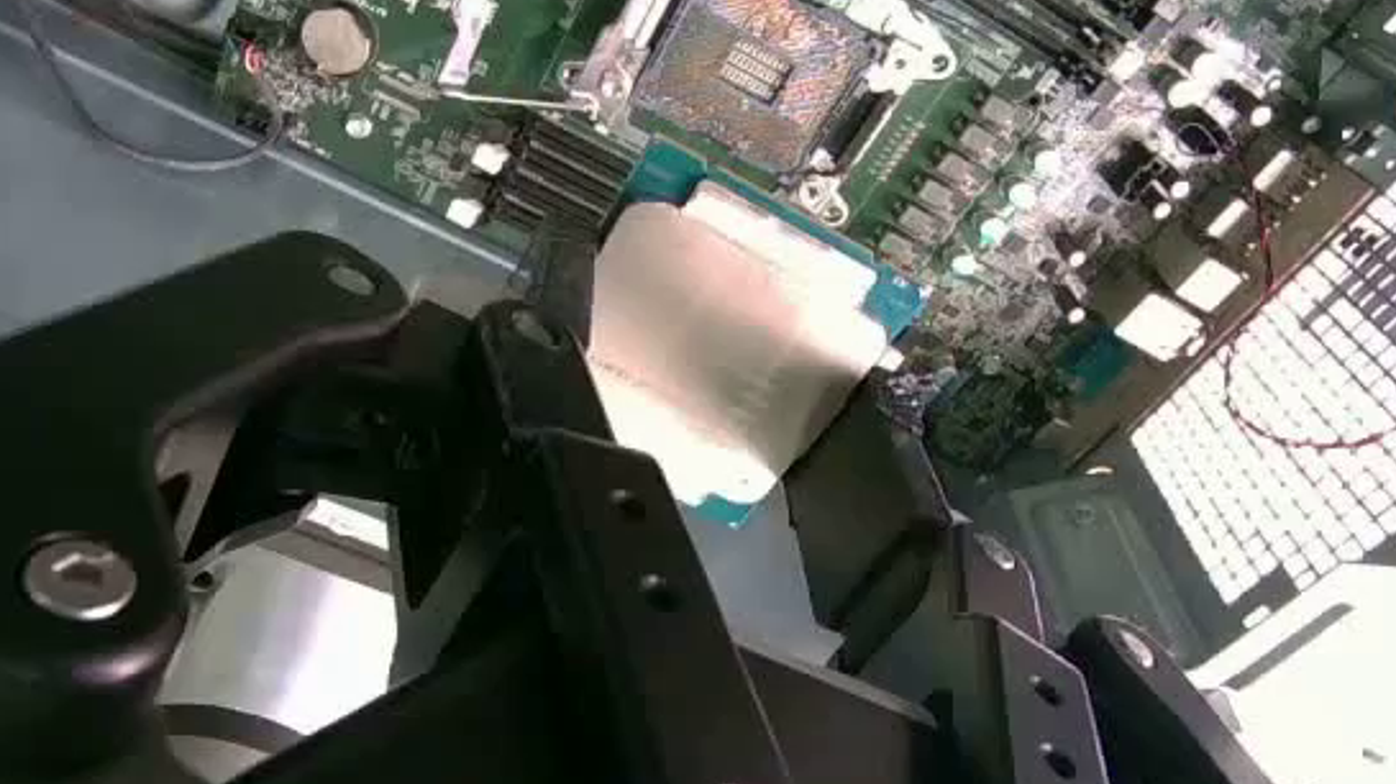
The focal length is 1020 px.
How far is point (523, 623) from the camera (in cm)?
8.3
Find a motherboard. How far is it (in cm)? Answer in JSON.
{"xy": [979, 34], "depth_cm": 29.4}
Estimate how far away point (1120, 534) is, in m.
0.306
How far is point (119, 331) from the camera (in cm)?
8.3
